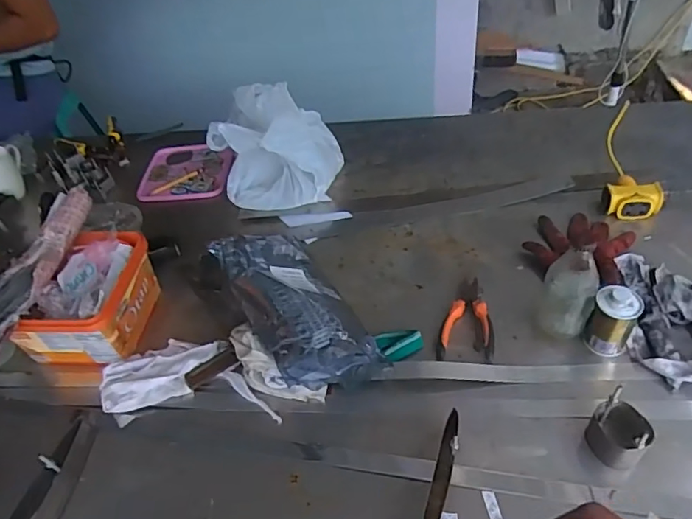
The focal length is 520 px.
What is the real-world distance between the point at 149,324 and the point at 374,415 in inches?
15.92

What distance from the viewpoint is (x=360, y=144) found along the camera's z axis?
1.154m

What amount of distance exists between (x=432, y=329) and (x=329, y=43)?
5.039 feet

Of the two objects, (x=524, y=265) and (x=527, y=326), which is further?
(x=524, y=265)

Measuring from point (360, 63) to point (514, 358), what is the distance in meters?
1.581

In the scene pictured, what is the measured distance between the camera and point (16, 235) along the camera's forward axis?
3.572 ft

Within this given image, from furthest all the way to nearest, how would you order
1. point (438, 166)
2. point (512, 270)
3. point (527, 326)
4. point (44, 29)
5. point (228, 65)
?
point (228, 65) → point (44, 29) → point (438, 166) → point (512, 270) → point (527, 326)

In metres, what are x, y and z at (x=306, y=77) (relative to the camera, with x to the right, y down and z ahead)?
(-0.157, -0.719, 2.046)

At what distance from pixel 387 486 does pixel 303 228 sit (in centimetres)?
50.0

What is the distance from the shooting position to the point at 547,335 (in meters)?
0.764

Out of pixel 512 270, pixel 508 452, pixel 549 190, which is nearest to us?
pixel 508 452

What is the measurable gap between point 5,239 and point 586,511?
45.41 inches

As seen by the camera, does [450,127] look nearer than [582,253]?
No

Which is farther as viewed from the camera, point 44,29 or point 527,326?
point 44,29

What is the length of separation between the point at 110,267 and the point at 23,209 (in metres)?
0.493

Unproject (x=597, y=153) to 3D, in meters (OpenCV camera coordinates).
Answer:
(0.499, -0.210, 1.042)

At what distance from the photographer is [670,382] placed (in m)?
0.681

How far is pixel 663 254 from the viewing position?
854 millimetres

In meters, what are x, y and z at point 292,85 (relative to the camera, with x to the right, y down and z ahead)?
(-0.211, -0.689, 2.059)

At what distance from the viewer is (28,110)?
4.711 ft

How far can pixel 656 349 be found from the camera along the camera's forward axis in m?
0.714

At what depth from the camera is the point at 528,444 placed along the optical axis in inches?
25.62

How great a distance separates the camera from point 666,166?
102.4 cm
